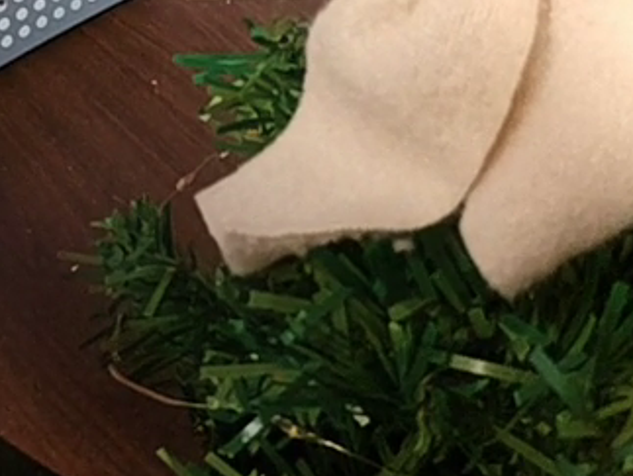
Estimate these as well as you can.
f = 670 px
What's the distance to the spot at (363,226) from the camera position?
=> Maybe 3.4 in.
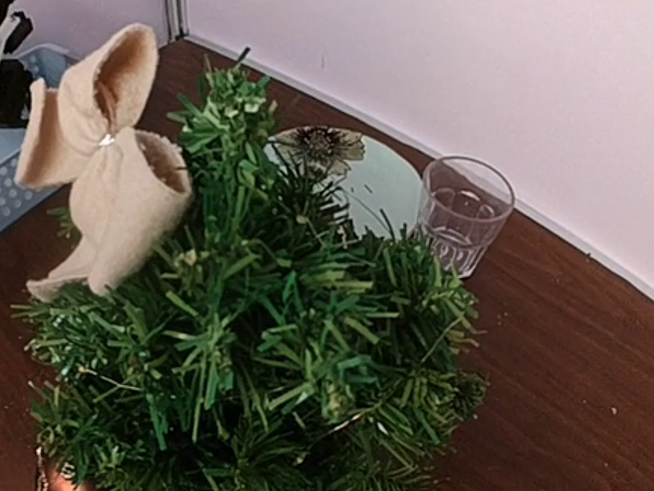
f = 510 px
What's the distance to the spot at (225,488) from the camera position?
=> Maybe 5.8 in.
